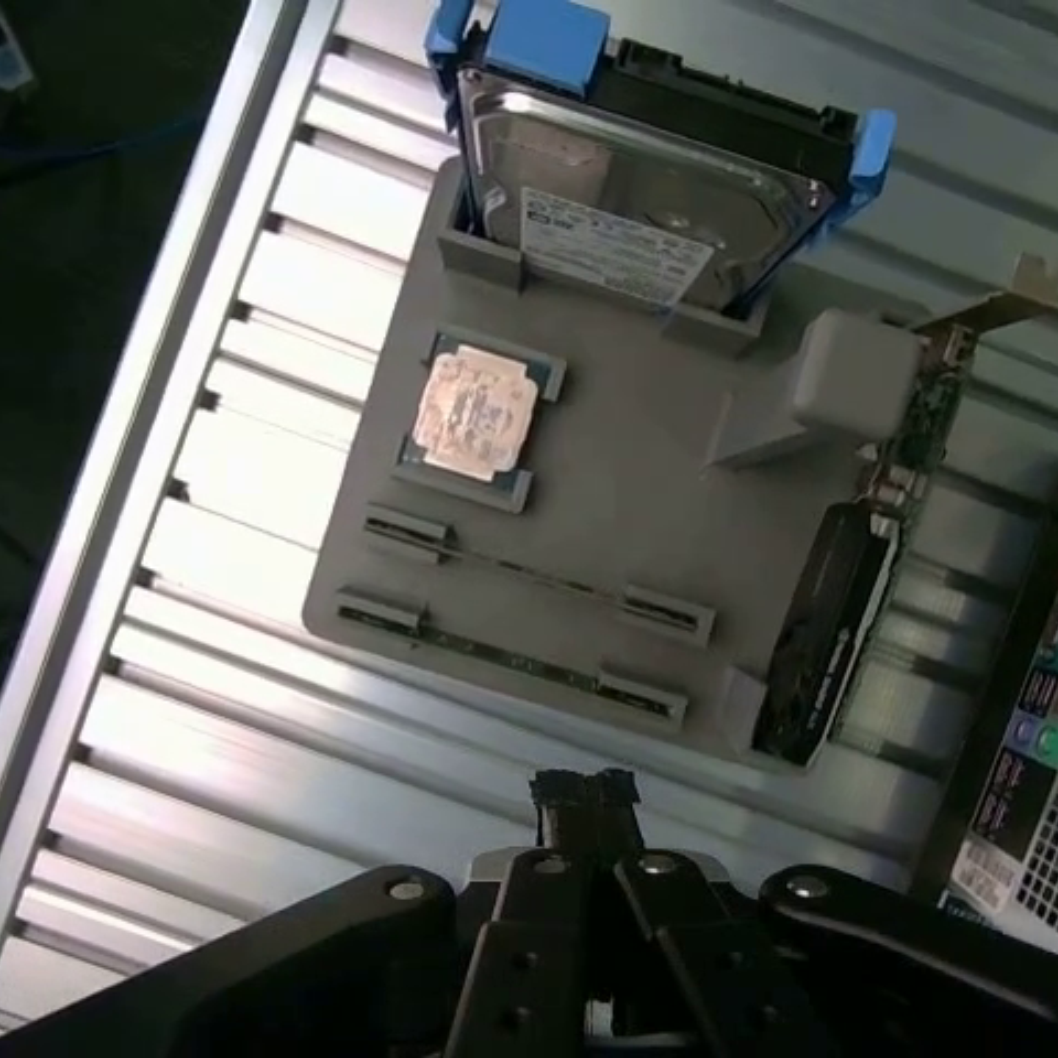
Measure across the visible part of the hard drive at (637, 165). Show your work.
Physical size ≈ 10.7 cm
Opposite edges: (451, 100), (825, 231)
Size in pixels = √((825 - 451)² + (231 - 100)²) = 396 px
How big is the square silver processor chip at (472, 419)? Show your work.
Physical size ≈ 4.9 cm
Opposite edges: (456, 472), (493, 355)
Size in pixels = √((493 - 456)² + (472 - 355)²) = 123 px
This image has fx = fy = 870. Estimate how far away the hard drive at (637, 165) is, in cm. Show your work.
Depth = focal length × physical size / size in pixels = 870 × 10.7 / 396 = 23.5 cm
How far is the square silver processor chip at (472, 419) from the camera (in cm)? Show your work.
Depth = focal length × physical size / size in pixels = 870 × 4.9 / 123 = 34.7 cm
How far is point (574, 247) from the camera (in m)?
0.301
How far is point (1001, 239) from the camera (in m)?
0.371
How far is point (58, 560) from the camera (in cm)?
36.5
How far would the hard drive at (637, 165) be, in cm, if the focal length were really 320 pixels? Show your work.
Depth = focal length × physical size / size in pixels = 320 × 10.7 / 396 = 8.6 cm
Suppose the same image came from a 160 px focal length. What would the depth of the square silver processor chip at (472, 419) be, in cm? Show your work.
Depth = focal length × physical size / size in pixels = 160 × 4.9 / 123 = 6.4 cm
